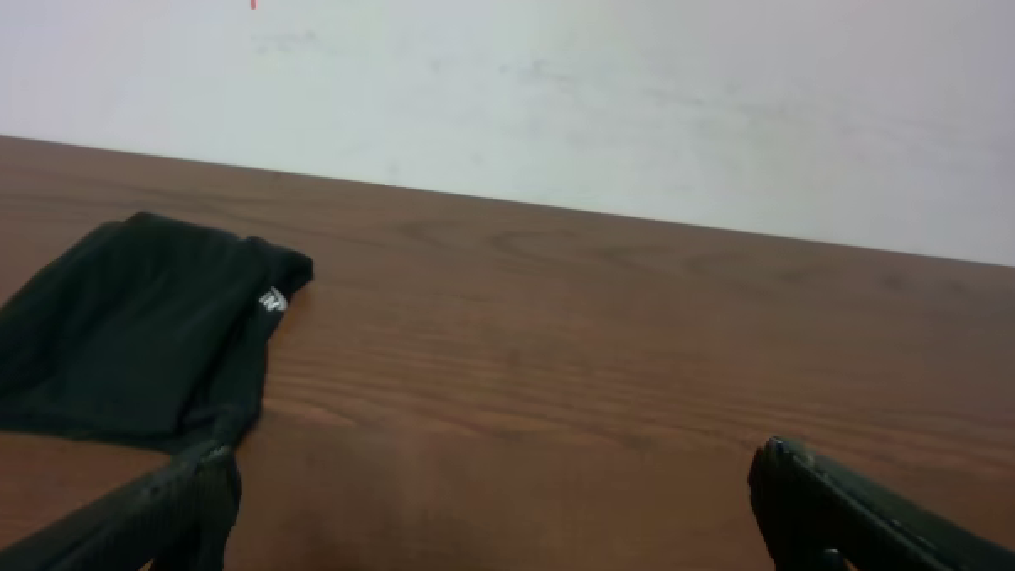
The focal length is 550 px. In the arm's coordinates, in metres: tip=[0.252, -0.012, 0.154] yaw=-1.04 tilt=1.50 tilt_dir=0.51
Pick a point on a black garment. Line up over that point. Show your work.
Black garment: at (113, 357)
Spot straight below the gripper: below the image
Offset right in the image ~ -0.186 m
Offset up in the image ~ 0.169 m
Image right, in the arm's axes = (cos(yaw), sin(yaw)) = (cos(-1.04), sin(-1.04)) = (0.506, -0.862)
Image up, in the arm's axes = (-sin(yaw), cos(yaw)) = (0.862, 0.506)
Move = offset right * image right + offset up * image up = -0.186 * (0.506, -0.862) + 0.169 * (0.862, 0.506) = (0.052, 0.246) m
New position = tip + move = (0.252, -0.012) + (0.052, 0.246) = (0.304, 0.234) m
Length of the move = sqrt(0.052**2 + 0.246**2) = 0.251 m
Lined up already (within 0.02 m)? 0.251 >= 0.02, so no
